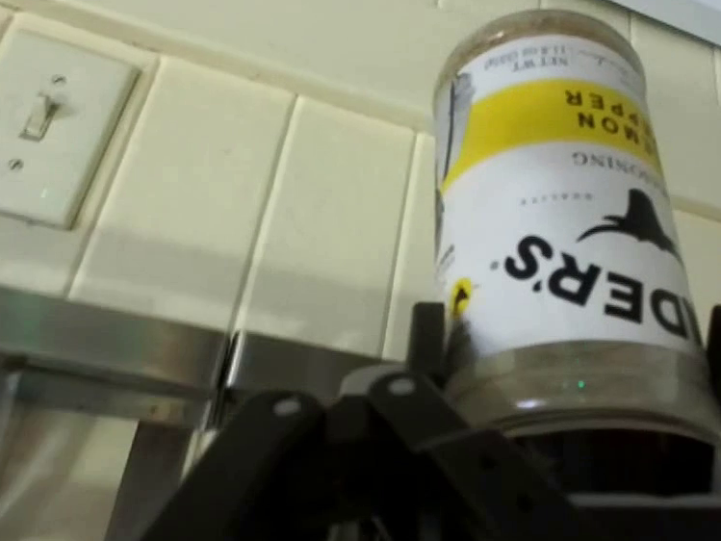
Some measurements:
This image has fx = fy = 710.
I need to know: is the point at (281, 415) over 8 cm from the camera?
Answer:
yes
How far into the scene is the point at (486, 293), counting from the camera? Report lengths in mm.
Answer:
157 mm
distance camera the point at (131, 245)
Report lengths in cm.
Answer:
39.5 cm
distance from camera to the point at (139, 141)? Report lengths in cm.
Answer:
42.0 cm
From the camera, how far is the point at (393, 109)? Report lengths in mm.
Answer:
459 mm
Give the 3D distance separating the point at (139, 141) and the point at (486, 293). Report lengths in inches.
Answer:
12.4 in
